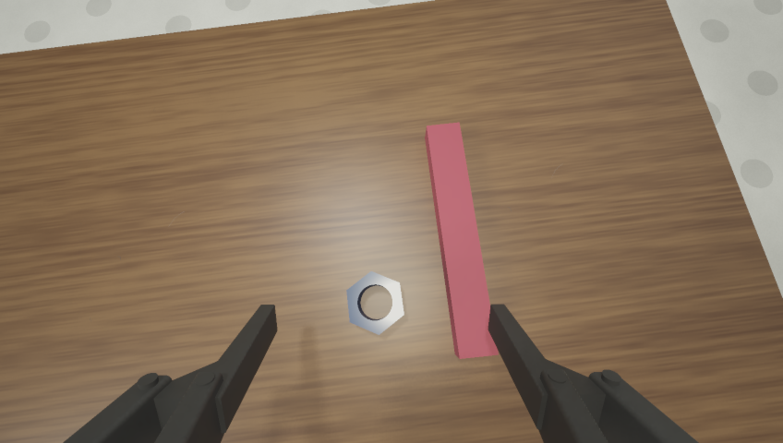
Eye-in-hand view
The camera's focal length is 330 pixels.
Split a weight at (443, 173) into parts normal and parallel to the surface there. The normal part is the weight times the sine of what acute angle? Around 90 degrees.
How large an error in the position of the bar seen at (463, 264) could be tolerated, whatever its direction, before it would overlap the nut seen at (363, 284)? Around 2 cm.
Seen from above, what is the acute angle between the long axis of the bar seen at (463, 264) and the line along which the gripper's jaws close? Around 84 degrees.
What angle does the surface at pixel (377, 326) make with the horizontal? Around 0 degrees.
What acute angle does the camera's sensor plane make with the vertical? Around 76 degrees.
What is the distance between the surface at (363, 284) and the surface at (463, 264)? Around 5 cm.
